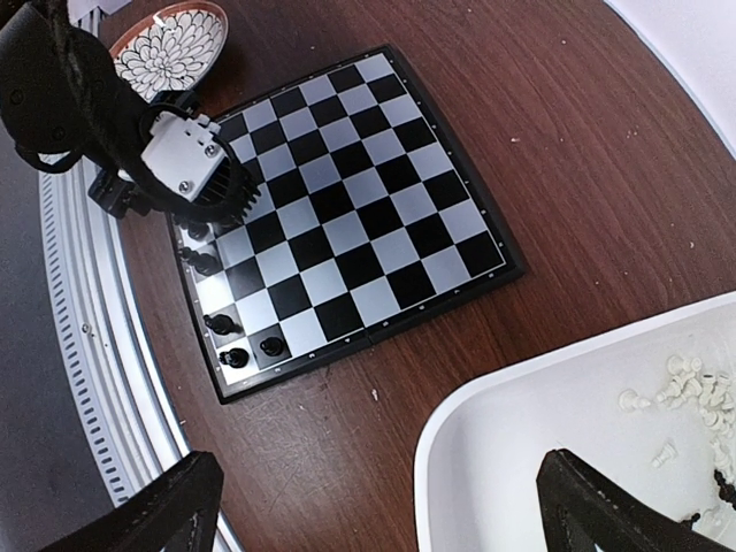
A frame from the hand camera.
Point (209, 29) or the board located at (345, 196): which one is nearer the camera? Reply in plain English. Weighing point (209, 29) against the board located at (345, 196) for camera distance, the nearer is the board located at (345, 196).
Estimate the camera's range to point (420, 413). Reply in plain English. The image puts point (420, 413) at a depth of 306 mm.
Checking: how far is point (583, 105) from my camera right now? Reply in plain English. The estimated depth of point (583, 105) from the camera is 358 mm.
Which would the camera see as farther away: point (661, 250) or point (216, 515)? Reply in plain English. Between point (216, 515) and point (661, 250), the one that lies farther from the camera is point (661, 250).
